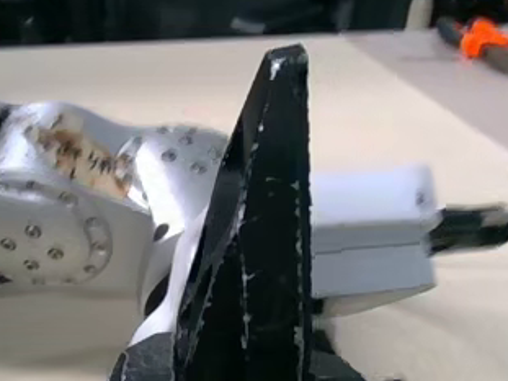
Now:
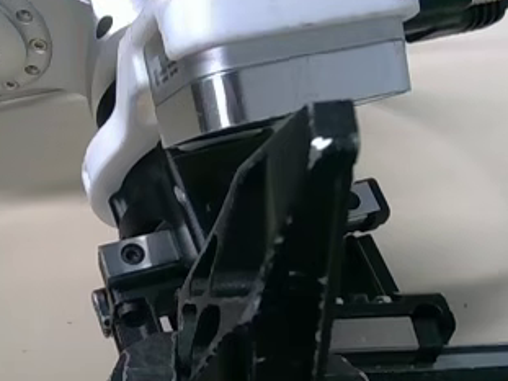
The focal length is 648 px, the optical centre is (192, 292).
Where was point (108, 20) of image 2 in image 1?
[165, 227]
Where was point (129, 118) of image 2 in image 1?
[182, 306]
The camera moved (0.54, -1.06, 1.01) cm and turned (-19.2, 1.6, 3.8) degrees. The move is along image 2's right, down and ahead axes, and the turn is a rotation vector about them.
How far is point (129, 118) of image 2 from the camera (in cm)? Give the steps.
Same point in image 1: (182, 306)
Lens distortion: small
With the camera's turn undone = (182, 306) rotated by (19.2, -1.6, -3.8) degrees = (156, 83)
Shift in y = 83 - 118 = -35 px
Pixels from centre = 83 - 292 = -209 px
Depth = (focal length * move down - pixels from centre * move ahead) / shift = (648 * (-1.06) - (-209) * 1.01) / (-35) = (-686.88 - (-211.09)) / (-35) = -475.79 / (-35) = 13.6 cm
